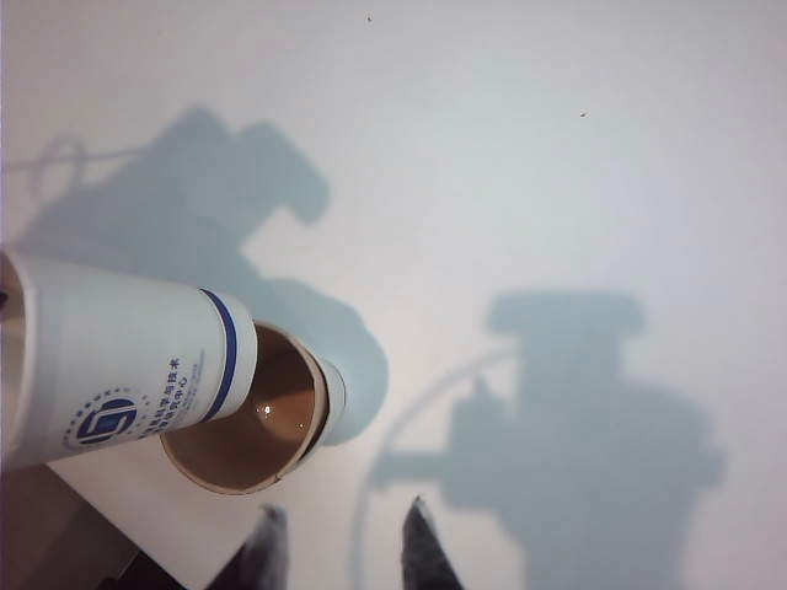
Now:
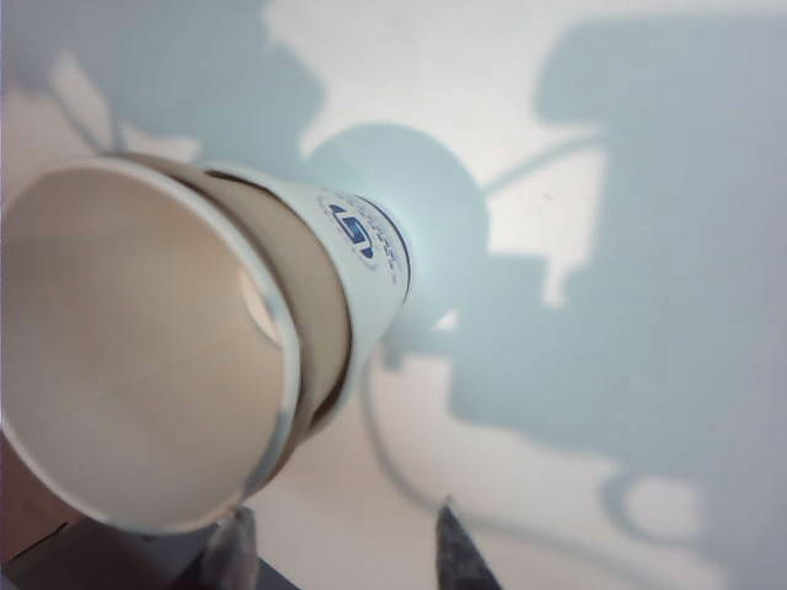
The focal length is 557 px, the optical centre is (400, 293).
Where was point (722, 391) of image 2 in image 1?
[537, 478]
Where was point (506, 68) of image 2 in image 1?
[424, 303]
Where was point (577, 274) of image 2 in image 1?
[461, 411]
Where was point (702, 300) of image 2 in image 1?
[523, 426]
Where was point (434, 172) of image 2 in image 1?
[385, 352]
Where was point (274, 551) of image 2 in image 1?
out of view
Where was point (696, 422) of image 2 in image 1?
[526, 498]
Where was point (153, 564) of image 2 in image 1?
out of view
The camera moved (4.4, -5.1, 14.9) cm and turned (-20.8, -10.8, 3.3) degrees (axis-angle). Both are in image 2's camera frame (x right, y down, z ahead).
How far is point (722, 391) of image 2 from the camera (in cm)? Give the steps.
Same point in image 1: (537, 478)
Lens distortion: small
Without the rotation = (537, 478) rotated by (20.8, 10.8, -3.3) degrees = (651, 263)
Disparity in y = 263 − 391 = -128 px
Pixels from centre = 263 − 293 = -30 px
Depth = (focal length × move down − pixels from centre × move ahead) ÷ disparity = (557 × (-5.1) − (-30) × 14.9) ÷ (-128) = (-2840.7 − (-447)) ÷ (-128) = -2393.7 ÷ (-128) = 18.7 cm
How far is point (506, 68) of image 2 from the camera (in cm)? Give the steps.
Same point in image 1: (424, 303)
Lens distortion: small
Without the rotation = (424, 303) rotated by (20.8, 10.8, -3.3) degrees = (532, 85)
Disparity in x = 532 − 506 = 26 px
Pixels from centre = 532 − 400 = 132 px
Depth = (focal length × move right − pixels from centre × move ahead) ÷ disparity = (557 × 4.4 − 132 × 14.9) ÷ 26 = (2450.8 − 1966.8) ÷ 26 = 484 ÷ 26 = 18.6 cm
